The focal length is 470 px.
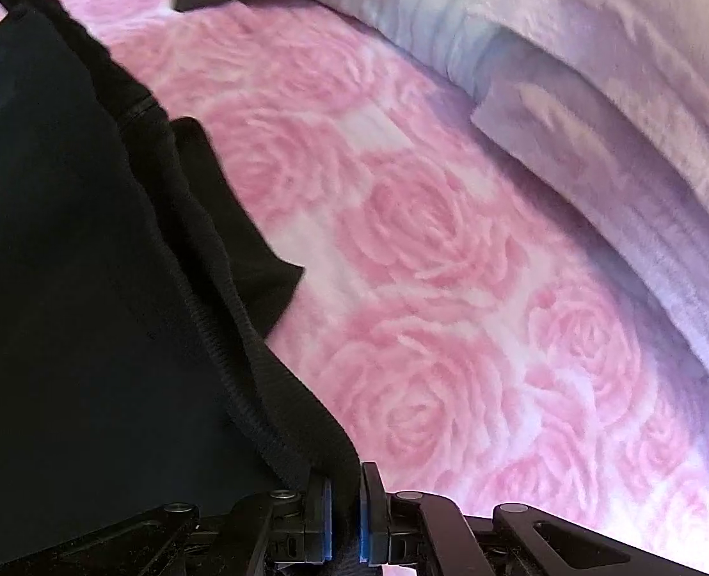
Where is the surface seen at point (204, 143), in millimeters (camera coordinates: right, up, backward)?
(-100, 101, -305)

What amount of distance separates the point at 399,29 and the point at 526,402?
344mm

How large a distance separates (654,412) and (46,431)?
388 mm

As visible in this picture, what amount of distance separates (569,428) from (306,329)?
180 mm

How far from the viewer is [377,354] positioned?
274mm

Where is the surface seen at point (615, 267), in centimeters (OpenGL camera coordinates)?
(21.1, 2.2, -34.7)

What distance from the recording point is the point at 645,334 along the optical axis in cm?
32.6

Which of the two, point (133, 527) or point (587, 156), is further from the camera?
point (587, 156)

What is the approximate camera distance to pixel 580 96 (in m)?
0.308

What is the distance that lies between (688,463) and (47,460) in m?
0.423

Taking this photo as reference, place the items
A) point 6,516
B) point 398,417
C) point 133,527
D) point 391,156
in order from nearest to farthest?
point 133,527, point 6,516, point 398,417, point 391,156

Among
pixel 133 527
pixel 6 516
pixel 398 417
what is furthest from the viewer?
pixel 398 417

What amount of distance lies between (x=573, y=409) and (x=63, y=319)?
30.3 cm

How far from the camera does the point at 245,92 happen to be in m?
0.343

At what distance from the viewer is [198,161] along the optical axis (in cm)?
29.7

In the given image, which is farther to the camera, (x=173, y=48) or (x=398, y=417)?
(x=173, y=48)

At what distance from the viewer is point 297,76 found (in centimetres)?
36.1

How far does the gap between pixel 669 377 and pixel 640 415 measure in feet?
0.168

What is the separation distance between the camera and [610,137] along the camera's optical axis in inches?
11.90

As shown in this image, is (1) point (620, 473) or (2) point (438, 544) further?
(1) point (620, 473)

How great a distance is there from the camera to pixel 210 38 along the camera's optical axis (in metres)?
0.368

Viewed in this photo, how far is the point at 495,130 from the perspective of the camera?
1.217 feet

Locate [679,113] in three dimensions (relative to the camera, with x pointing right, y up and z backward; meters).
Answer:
(0.215, 0.125, -0.252)
